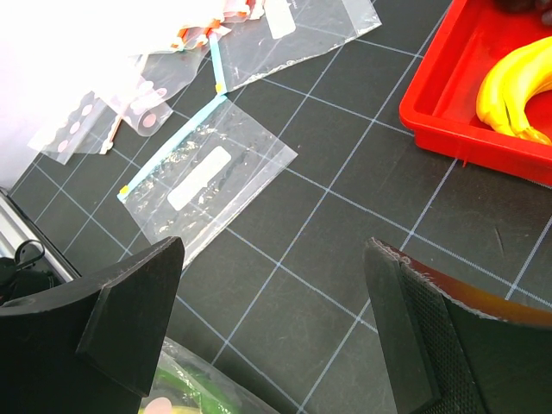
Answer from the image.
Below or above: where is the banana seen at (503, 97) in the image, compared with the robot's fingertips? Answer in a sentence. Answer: The banana seen at (503, 97) appears above the robot's fingertips in the image.
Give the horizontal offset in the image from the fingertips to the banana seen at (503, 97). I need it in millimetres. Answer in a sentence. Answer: It comes to 221 mm to the right.
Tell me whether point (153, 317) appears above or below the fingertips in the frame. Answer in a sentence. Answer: Point (153, 317) appears below the fingertips in the frame.
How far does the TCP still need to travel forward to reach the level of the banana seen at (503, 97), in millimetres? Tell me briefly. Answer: 209 mm from the fingertips.
